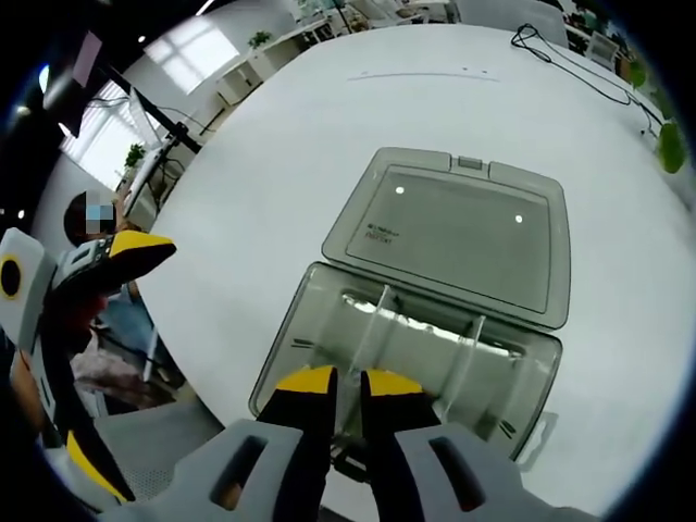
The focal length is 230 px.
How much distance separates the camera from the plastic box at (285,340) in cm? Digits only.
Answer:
13.8
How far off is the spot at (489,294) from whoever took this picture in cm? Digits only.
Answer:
11.4
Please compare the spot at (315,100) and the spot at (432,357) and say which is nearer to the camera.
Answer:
spot at (432,357)
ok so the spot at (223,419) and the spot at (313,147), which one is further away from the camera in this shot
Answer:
spot at (313,147)
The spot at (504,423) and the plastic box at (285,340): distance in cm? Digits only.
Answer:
15.6
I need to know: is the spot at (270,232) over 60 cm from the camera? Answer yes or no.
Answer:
No.
